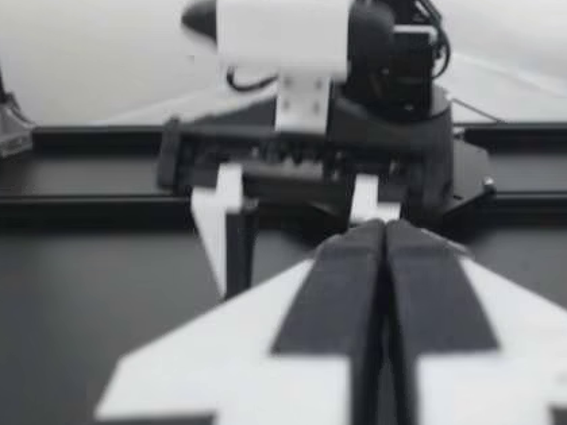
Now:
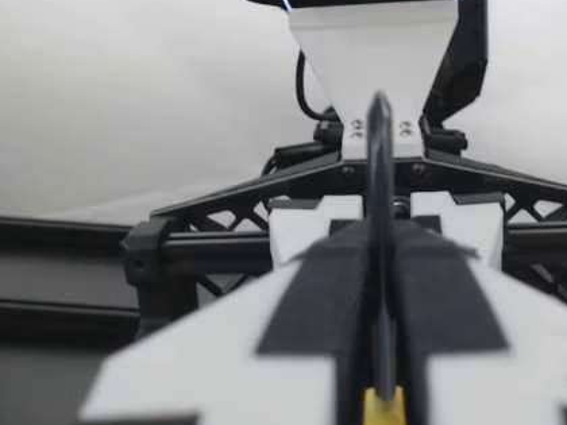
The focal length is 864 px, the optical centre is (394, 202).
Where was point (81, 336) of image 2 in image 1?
[145, 220]
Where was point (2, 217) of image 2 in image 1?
[57, 126]
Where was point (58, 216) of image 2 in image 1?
[106, 121]
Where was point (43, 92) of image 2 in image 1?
[80, 10]
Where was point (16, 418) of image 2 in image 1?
[104, 288]
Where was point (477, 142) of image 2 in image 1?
[474, 22]
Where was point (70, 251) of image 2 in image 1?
[122, 151]
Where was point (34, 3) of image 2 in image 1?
out of view
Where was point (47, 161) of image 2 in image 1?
[91, 72]
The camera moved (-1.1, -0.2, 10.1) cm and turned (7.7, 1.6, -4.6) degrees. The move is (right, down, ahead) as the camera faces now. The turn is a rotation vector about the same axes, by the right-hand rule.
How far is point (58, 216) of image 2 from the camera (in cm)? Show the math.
In image 1: (106, 121)
Lens distortion: small
Corrected for the turn = (106, 121) rotated by (-7.7, -1.6, 4.6) degrees = (83, 213)
Disparity in x = 83 - 58 = 25 px
Pixels from centre = 83 - 394 = -311 px
Depth = (focal length · move right - pixels from centre · move ahead) / disparity = (864 · (-1.1) - (-311) · 10.1) / 25 = (-950.4 - (-3141.1)) / 25 = 2190.7 / 25 = 87.6 cm
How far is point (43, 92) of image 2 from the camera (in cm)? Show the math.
In image 1: (80, 10)
Lens distortion: small
Corrected for the turn = (80, 10) rotated by (-7.7, -1.6, 4.6) degrees = (71, 103)
Disparity in x = 71 - 43 = 28 px
Pixels from centre = 71 - 394 = -323 px
Depth = (focal length · move right - pixels from centre · move ahead) / disparity = (864 · (-1.1) - (-323) · 10.1) / 28 = (-950.4 - (-3262.3)) / 28 = 2311.9 / 28 = 82.6 cm
